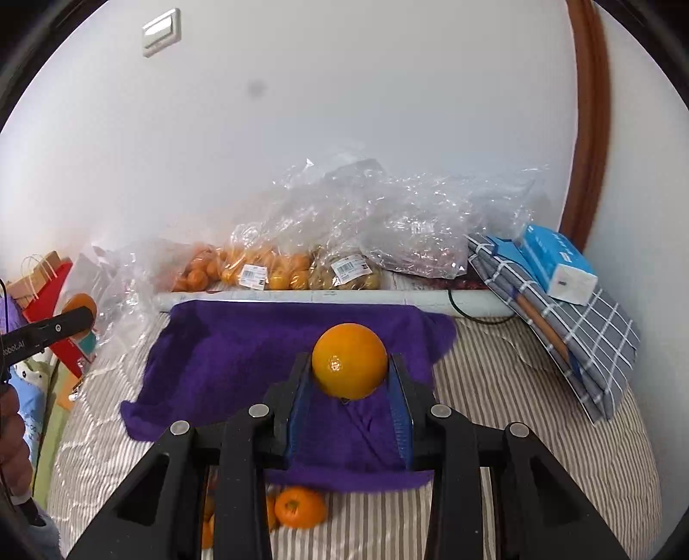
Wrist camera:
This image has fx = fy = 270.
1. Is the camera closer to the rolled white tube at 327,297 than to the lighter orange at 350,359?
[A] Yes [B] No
B
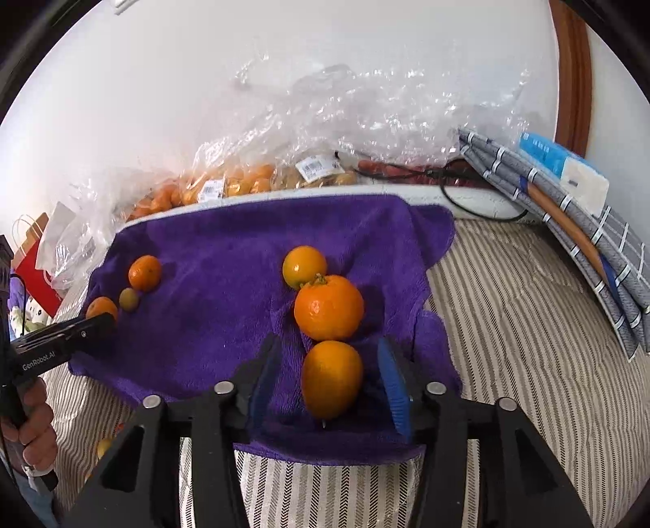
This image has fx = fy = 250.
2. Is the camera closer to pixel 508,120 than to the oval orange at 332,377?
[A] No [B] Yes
A
